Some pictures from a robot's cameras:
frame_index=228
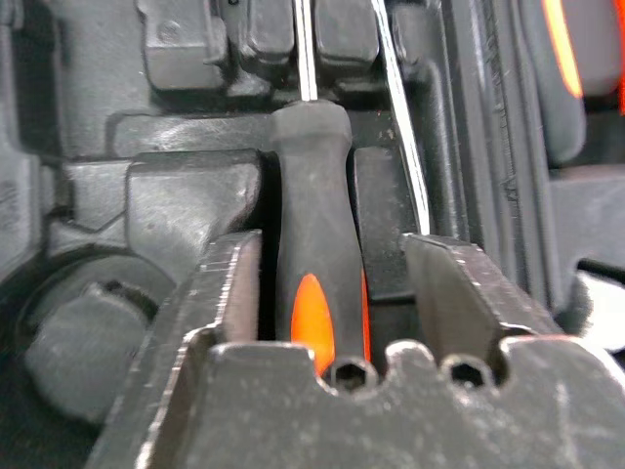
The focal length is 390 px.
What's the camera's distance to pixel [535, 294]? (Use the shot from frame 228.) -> 3.9 in
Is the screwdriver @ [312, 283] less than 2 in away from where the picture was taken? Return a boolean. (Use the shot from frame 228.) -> false
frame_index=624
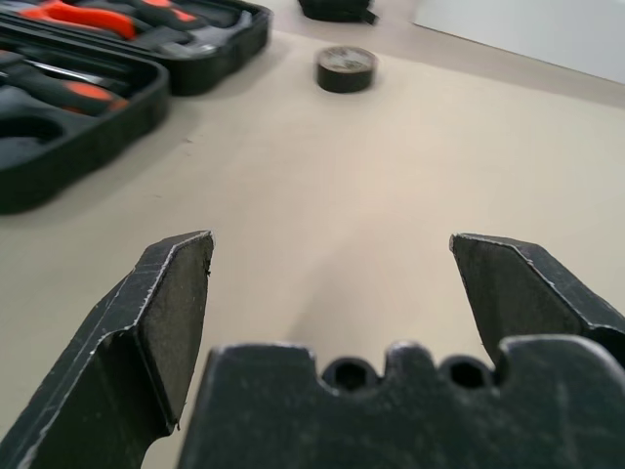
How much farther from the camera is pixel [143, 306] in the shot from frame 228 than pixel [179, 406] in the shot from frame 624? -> 1.3 in
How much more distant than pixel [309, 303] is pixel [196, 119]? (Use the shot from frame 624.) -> 4.0 in
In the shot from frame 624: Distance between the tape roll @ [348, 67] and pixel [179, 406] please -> 11.1 in
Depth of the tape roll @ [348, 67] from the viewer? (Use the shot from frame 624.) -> 11.7 in
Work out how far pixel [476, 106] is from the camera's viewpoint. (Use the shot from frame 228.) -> 4.2 in
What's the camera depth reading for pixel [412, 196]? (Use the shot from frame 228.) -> 4.4 in
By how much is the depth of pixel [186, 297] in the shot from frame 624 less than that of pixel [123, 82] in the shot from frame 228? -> 1.5 in
